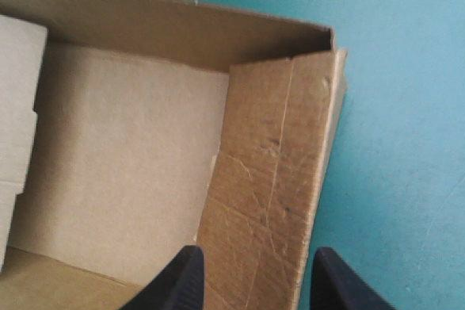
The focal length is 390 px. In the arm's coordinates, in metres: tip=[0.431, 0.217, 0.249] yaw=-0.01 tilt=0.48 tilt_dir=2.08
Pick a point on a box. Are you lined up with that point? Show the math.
Box: at (187, 123)
Spot straight below the gripper: (286, 249)
Gap right in the picture ≈ -0.092 m
Gap up in the picture ≈ 0.076 m
Picture right, in the arm's axes = (cos(yaw), sin(yaw)) = (cos(-0.01), sin(-0.01)) = (1.000, -0.010)
Picture up, in the arm's axes = (-sin(yaw), cos(yaw)) = (0.010, 1.000)
Move = gap right * picture right + gap up * picture up = -0.092 * (1.000, -0.010) + 0.076 * (0.010, 1.000) = (-0.091, 0.077) m
Target = tip + move = (0.431, 0.217) + (-0.091, 0.077) = (0.340, 0.294) m
Distance to move = sqrt((-0.091)^2 + 0.077^2) = 0.119 m
Lined up (within 0.02 m)? 0.119 >= 0.02, so no
